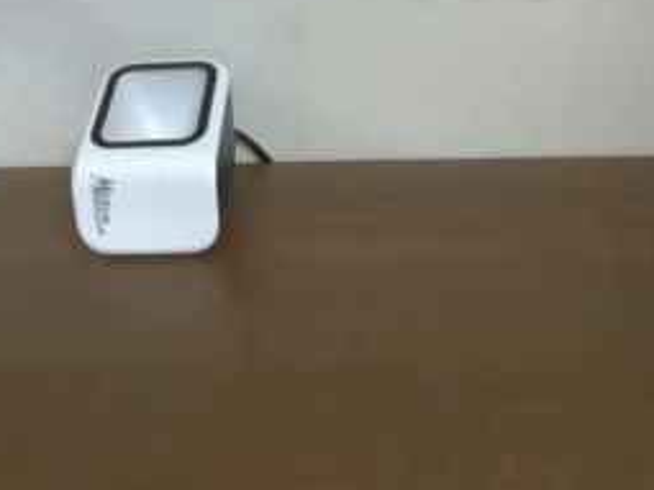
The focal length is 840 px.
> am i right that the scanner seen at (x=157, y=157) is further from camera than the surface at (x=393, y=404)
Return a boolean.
True
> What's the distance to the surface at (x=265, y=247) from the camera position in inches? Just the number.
20.5
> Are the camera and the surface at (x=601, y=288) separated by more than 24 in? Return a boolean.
False
